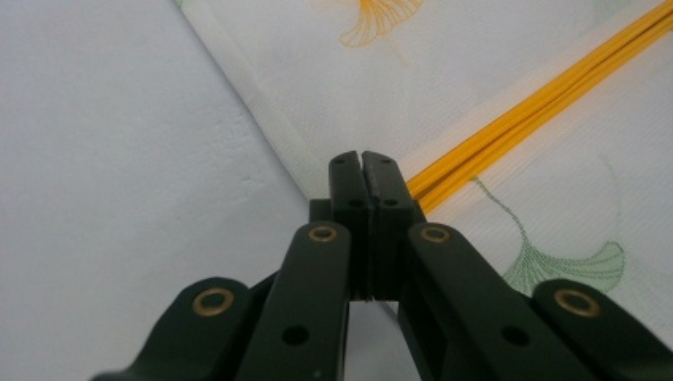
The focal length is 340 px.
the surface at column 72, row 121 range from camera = 6 in
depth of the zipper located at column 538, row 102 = 6 in
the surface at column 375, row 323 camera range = 4 in
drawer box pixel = Not in the image
